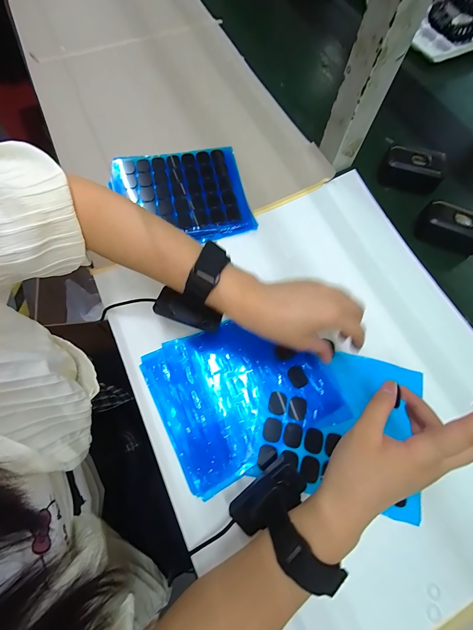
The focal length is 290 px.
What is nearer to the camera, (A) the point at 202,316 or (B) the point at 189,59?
(A) the point at 202,316

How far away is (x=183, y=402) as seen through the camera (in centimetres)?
31.2

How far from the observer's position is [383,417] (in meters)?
0.218

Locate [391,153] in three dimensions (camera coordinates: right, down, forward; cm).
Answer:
(23.2, -24.2, 42.9)

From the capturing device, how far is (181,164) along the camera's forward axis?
0.432m

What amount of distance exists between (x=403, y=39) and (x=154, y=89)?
1.831ft

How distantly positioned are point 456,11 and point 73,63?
770mm

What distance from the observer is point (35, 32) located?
0.681m

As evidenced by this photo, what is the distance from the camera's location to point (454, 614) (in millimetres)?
257

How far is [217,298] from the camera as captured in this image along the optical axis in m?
0.254

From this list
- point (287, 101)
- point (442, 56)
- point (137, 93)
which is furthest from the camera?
point (287, 101)

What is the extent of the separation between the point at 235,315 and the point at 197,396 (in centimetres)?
11.6

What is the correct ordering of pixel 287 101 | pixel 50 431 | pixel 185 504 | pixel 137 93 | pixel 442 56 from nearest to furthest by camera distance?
pixel 50 431, pixel 185 504, pixel 442 56, pixel 137 93, pixel 287 101

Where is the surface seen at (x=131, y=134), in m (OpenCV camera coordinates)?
(-0.265, -0.455, 0.718)

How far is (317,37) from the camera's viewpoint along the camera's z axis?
83.7 centimetres

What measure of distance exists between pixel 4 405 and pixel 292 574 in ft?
0.787

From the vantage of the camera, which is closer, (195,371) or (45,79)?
(195,371)

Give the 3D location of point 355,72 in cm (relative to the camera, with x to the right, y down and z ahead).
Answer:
(13.2, -27.0, 31.8)

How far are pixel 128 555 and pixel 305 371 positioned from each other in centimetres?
28.6

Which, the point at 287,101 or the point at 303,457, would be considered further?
the point at 287,101

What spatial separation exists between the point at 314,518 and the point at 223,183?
1.339 feet

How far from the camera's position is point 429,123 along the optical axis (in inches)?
23.84

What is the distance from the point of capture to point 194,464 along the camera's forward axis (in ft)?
0.955
